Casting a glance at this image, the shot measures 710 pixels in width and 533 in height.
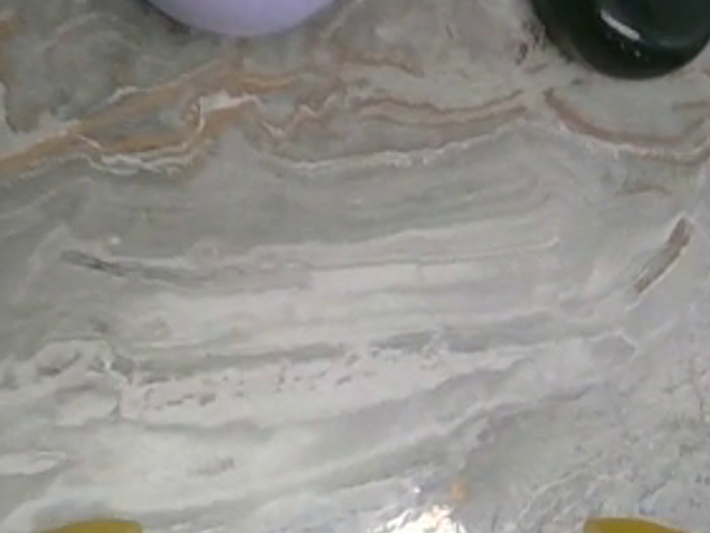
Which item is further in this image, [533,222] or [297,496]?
[533,222]

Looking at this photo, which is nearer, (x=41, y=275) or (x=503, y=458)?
(x=41, y=275)

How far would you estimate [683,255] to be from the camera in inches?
9.51

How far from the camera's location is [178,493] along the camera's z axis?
17.6cm

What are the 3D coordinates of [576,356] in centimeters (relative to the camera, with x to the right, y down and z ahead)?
(4.9, 2.0, 22.4)

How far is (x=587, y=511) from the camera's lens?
22.4 centimetres

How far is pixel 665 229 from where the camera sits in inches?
9.40

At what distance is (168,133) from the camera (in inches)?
6.93

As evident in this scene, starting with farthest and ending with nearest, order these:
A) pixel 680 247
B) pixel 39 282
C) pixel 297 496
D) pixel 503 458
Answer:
pixel 680 247, pixel 503 458, pixel 297 496, pixel 39 282

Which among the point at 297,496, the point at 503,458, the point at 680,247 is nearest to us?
the point at 297,496

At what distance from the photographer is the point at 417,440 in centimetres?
20.2

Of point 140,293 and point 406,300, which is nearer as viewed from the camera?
point 140,293

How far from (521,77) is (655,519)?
107 millimetres

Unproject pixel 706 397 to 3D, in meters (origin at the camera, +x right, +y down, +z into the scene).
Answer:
(0.085, 0.031, 0.244)

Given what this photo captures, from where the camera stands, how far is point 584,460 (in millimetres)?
224

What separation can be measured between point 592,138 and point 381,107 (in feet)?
0.186

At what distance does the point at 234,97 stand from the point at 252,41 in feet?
0.038

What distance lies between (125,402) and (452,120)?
88 millimetres

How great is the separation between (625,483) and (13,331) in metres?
0.140

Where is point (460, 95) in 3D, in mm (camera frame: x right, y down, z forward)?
(22, -36, 209)

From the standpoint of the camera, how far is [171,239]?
17.6 cm

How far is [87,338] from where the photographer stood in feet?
0.552
